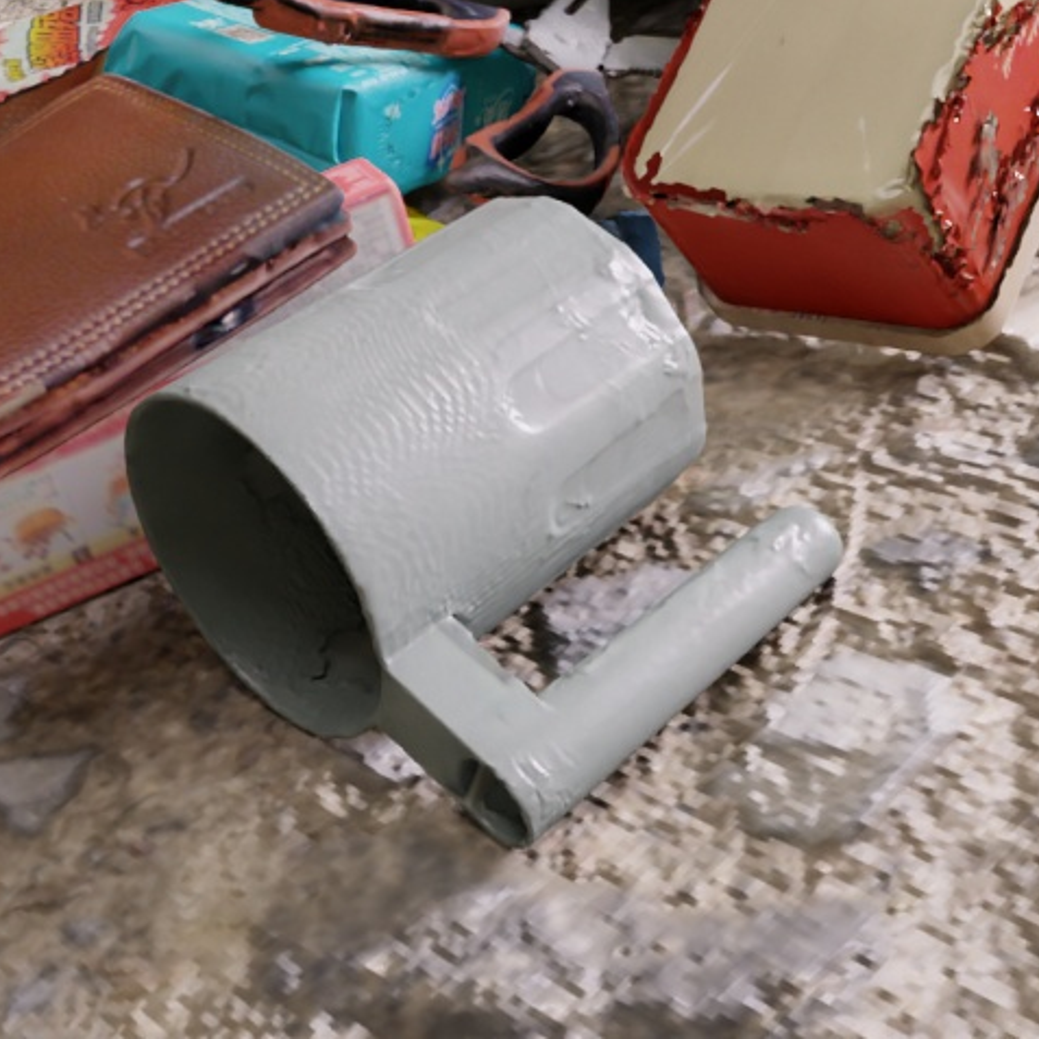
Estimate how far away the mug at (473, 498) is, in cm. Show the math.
Edges: (247, 330), (587, 796)
Actual span ~ 12.4 cm
Span in pixels = sqrt((587 - 247)**2 + (796 - 330)**2) = 577 px
Focal length ~ 2000 px
Distance from the camera = focal length * actual span / span in pixels = 2000 * 12.4 / 577 = 43.0 cm
